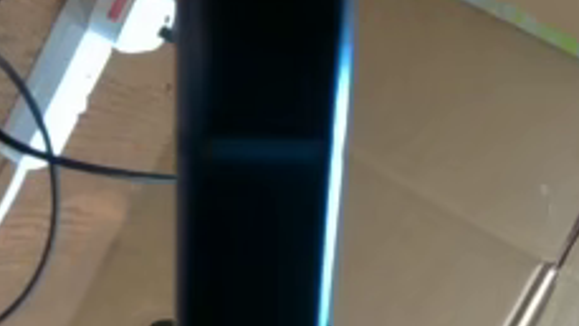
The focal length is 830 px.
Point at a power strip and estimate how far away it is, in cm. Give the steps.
Pixel: (120, 6)
Opposite edges: (67, 1), (158, 46)
Apparent size = sqrt((158 - 67)^2 + (46 - 1)^2) = 102 px
Real size: about 6.5 cm
Distance from the camera = focal length * real size / apparent size = 830 * 6.5 / 102 = 52.9 cm
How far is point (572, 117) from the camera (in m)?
0.888
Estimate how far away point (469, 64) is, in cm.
91.4
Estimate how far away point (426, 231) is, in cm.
90.0
